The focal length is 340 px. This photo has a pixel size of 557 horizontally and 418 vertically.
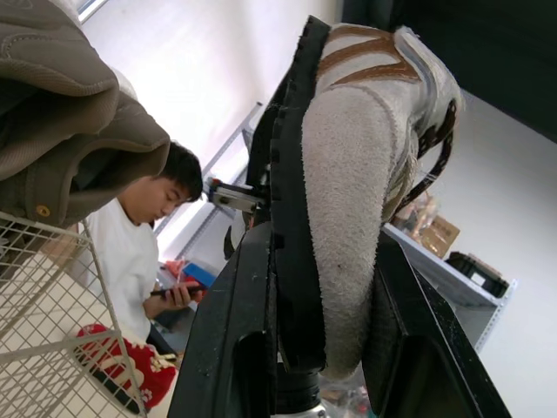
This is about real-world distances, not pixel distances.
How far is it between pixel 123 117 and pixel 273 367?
225 millimetres

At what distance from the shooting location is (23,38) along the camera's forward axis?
15.1 cm

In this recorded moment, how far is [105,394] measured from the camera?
0.447 metres

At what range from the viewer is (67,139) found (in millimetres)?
213

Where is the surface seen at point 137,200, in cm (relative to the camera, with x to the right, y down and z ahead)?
(-40.8, -2.0, 97.8)

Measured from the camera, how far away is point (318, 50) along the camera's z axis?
0.147 meters

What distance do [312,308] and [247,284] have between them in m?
0.014

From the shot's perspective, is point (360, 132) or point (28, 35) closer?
point (360, 132)

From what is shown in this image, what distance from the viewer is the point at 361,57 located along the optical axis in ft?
0.401

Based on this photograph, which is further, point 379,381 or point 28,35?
point 28,35

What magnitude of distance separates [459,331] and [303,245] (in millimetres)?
33

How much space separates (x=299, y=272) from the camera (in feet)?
0.235

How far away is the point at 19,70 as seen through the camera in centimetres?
15.2

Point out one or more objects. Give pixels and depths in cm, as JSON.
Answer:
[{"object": "sole", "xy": [291, 217], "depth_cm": 7.8}]

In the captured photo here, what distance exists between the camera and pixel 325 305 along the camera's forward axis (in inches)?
2.72

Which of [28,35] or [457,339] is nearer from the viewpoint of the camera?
[457,339]

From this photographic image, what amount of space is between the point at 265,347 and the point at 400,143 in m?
0.060

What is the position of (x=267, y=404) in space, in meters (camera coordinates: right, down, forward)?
(-0.002, 0.036, 0.062)
